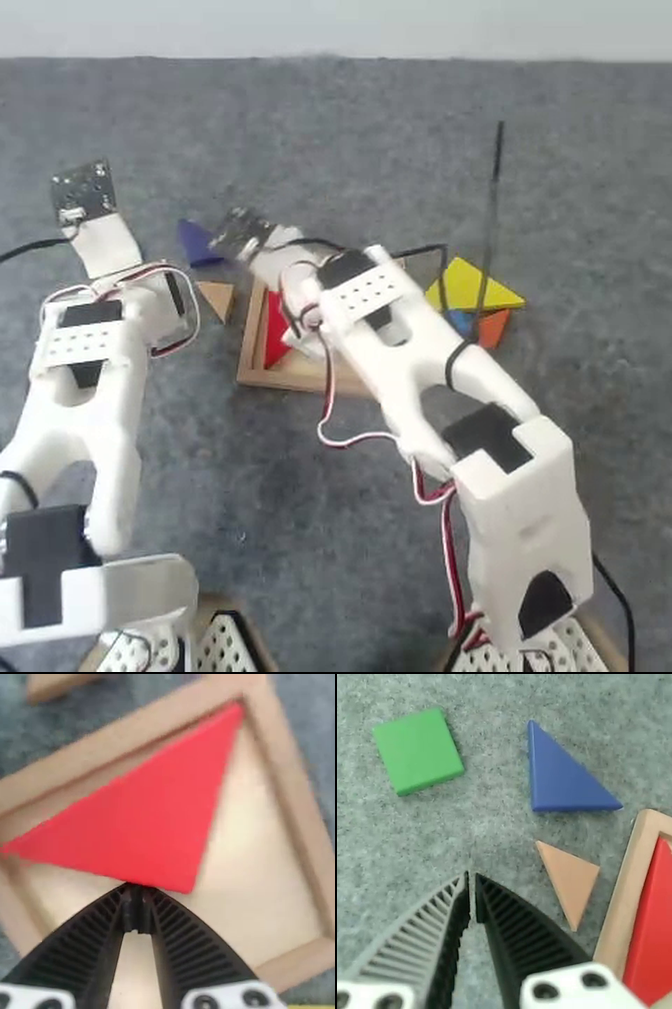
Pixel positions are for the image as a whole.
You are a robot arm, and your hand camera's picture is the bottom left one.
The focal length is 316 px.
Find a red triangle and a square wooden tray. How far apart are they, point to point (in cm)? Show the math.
Red triangle: pixel (133, 830), depth ~ 11.5 cm
Square wooden tray: pixel (294, 800), depth ~ 12.2 cm
Offset in the image plane ~ 6.2 cm
Depth offset = 12.2 - 11.5 = 0.7 cm
Distance = sqrt(offset in the image plane**2 + depth offset**2) = sqrt(6.2**2 + 0.7**2) = 6.2 cm
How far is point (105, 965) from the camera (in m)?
0.095
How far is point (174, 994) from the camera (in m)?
0.077
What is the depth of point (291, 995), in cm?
14.7
